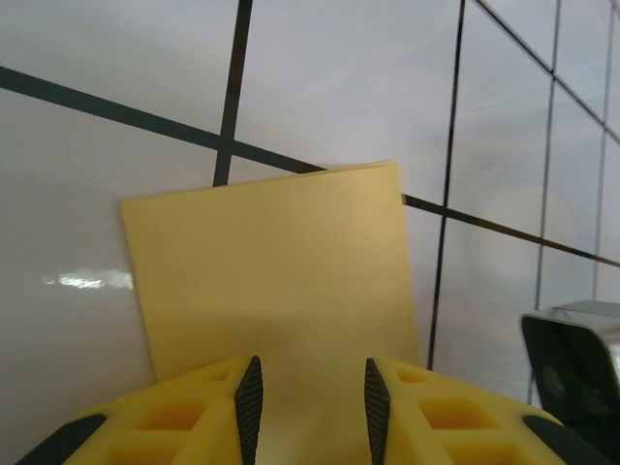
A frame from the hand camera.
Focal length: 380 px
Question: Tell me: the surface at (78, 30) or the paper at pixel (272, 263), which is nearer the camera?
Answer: surface at (78, 30)

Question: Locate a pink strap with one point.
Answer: not in the image

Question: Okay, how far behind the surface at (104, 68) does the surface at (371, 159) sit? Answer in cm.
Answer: 5.1

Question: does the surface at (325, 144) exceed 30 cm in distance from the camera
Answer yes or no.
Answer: no

